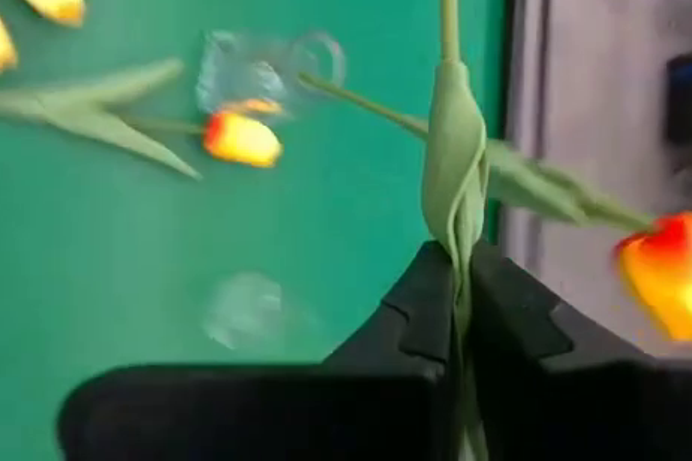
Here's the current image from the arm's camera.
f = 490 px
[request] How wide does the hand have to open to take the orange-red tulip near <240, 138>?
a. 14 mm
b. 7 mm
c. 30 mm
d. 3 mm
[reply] c
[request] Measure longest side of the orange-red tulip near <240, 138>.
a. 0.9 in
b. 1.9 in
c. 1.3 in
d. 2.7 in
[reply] b
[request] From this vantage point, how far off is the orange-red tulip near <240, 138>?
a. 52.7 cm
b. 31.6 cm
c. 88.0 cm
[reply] b
